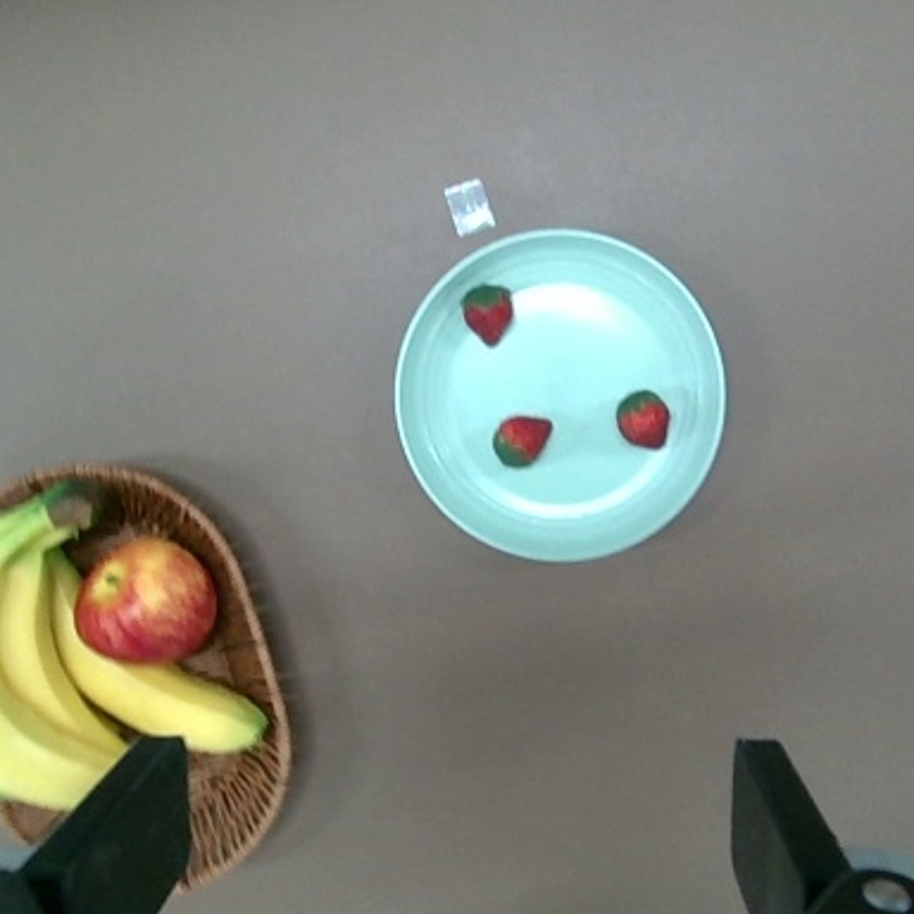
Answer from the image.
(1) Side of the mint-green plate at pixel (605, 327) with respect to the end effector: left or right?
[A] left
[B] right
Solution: B
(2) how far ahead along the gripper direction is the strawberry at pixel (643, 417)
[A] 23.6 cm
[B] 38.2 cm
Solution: B
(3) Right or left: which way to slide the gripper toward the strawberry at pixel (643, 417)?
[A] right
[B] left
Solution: A
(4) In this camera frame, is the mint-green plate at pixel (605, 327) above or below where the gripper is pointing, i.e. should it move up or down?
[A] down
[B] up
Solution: B
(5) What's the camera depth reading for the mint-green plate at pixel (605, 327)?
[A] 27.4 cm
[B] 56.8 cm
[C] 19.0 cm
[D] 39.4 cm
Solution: B
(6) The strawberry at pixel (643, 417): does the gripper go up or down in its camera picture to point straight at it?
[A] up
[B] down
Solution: A
